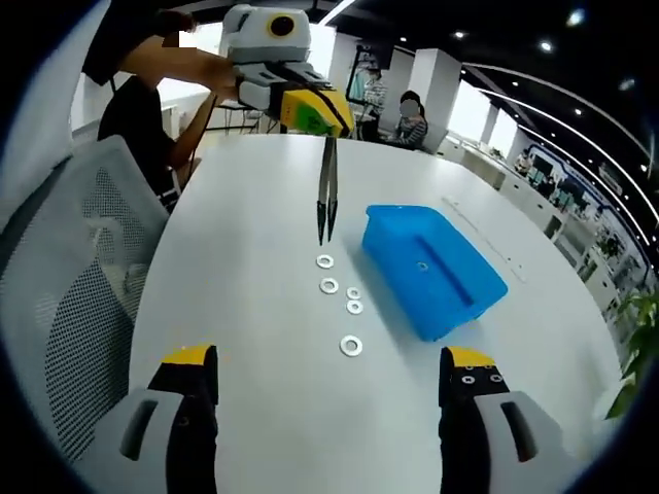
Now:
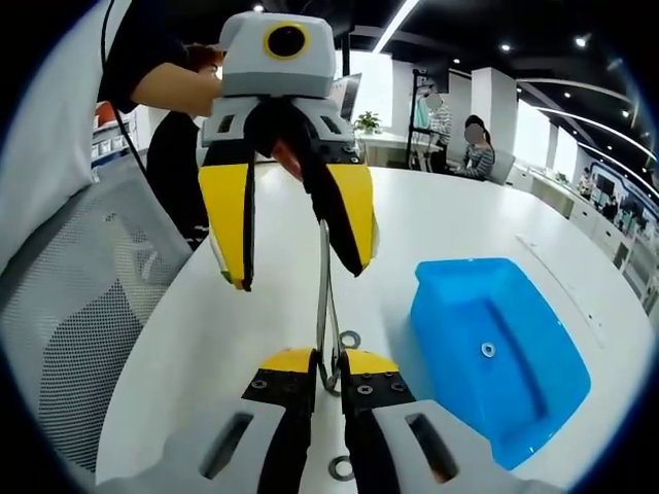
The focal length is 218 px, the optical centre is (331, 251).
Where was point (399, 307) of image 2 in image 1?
[354, 239]
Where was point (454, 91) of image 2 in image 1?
[395, 66]
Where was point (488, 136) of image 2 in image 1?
[423, 110]
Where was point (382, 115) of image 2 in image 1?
hidden
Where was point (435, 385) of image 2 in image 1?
[392, 286]
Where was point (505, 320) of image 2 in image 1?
[433, 249]
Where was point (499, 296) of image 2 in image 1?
[428, 233]
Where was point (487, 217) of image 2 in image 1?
[416, 180]
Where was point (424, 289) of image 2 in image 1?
[373, 224]
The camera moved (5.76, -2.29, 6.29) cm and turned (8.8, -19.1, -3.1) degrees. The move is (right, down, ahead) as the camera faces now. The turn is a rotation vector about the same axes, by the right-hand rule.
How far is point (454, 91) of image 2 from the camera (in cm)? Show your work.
Match in image 1: (395, 66)
Lens distortion: too large to triangulate
Depth by eye ≈ 298.1 cm
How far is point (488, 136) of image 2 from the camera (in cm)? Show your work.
Match in image 1: (423, 110)
Lens distortion: too large to triangulate
Depth by eye ≈ 144.7 cm
